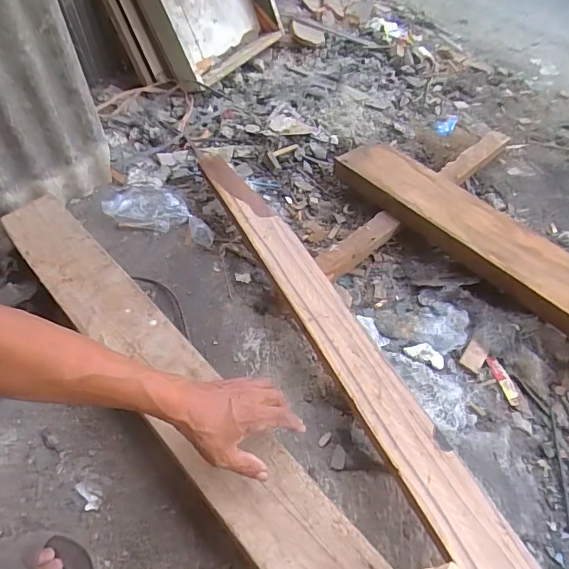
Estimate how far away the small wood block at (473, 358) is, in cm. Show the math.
Edges: (480, 345), (467, 369)
True span: about 4.9 cm
Apparent span = sqrt((480 - 467)^2 + (369 - 345)^2) = 27 px
Focal length: about 460 px
Distance from the camera = focal length * true span / apparent span = 460 * 4.9 / 27 = 83.5 cm
